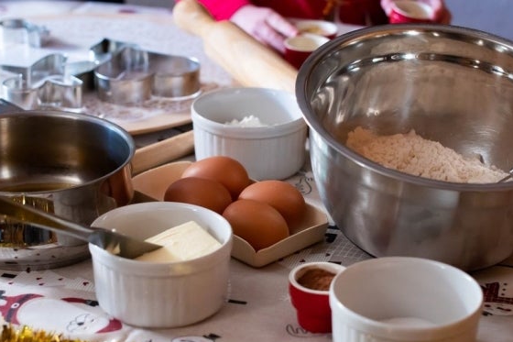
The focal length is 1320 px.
Input: What would a ruler say the egg tray is, lengthwise?
Output: 157 mm
Input: Work out how long the brown egg near (199, 193) is.
Output: 52 mm
Input: How much distance separates the camera from the block of butter?
Output: 959 mm
